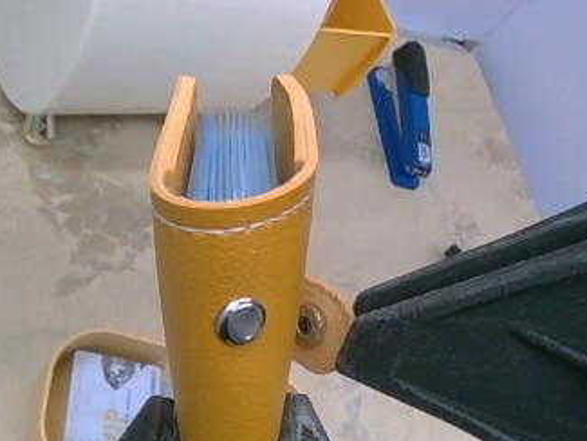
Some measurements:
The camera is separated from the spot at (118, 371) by 501 millimetres.
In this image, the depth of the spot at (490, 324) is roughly 152 millimetres.
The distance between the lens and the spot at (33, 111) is 528 millimetres.
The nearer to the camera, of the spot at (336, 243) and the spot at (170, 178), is the spot at (170, 178).
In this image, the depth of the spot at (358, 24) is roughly 612 millimetres.
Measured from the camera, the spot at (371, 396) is 633 millimetres away.
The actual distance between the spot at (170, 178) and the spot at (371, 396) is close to 558 millimetres.
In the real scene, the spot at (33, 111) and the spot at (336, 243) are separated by 291 millimetres, point to point.
